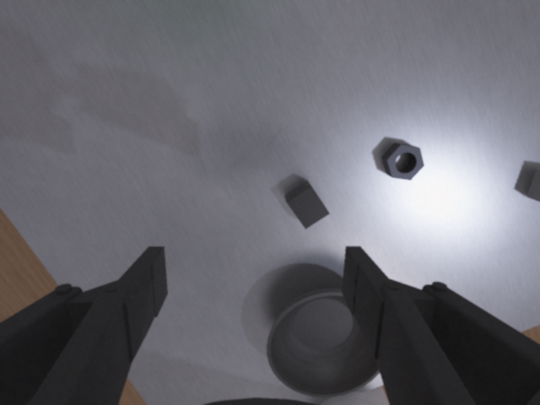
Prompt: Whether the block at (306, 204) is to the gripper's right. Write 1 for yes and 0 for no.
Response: 1

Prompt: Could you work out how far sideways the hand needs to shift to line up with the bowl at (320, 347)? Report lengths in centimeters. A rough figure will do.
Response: Right: 6 cm

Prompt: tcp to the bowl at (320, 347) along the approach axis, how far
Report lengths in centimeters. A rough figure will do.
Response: About 13 cm

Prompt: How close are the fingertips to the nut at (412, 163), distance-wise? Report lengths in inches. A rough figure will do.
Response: About 7 in

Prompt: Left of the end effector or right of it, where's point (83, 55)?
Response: Left

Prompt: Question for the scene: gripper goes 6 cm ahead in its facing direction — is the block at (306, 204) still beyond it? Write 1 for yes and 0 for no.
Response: 1

